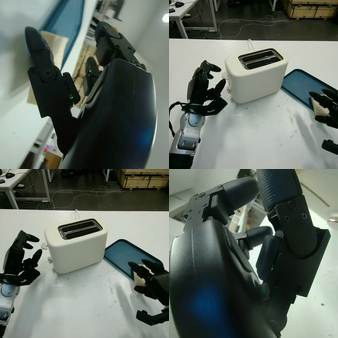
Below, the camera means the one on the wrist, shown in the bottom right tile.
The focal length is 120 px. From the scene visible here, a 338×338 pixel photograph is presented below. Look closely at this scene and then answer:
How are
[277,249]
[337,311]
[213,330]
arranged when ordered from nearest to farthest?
1. [213,330]
2. [277,249]
3. [337,311]

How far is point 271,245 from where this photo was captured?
75 millimetres

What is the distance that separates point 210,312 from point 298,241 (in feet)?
0.189

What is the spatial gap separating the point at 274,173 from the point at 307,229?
0.037 meters

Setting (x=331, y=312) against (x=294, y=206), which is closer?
(x=294, y=206)

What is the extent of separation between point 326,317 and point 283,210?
0.187 m

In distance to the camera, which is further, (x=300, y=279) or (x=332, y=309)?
(x=332, y=309)

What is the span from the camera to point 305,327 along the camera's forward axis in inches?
7.88

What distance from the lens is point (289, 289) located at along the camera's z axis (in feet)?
0.252

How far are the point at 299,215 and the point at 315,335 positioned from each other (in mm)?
200

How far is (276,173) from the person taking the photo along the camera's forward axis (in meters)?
0.067

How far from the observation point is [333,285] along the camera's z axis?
182 mm

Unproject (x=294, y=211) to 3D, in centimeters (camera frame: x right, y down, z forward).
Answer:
(2.3, -2.4, 6.8)

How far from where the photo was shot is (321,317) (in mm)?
182

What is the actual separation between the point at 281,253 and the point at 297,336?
0.205m

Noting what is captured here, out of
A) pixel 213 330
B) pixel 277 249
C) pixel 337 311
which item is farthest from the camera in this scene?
pixel 337 311

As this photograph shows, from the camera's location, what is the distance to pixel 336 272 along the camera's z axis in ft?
0.607

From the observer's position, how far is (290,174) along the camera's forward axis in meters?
0.066

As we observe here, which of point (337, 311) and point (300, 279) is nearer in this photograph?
point (300, 279)

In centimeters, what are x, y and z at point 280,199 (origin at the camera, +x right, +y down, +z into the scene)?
(1.5, -3.1, 6.8)

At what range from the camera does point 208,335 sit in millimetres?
50

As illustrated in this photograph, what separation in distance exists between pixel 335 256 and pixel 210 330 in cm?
21.4

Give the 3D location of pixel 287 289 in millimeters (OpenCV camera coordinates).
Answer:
(22, 23, 77)
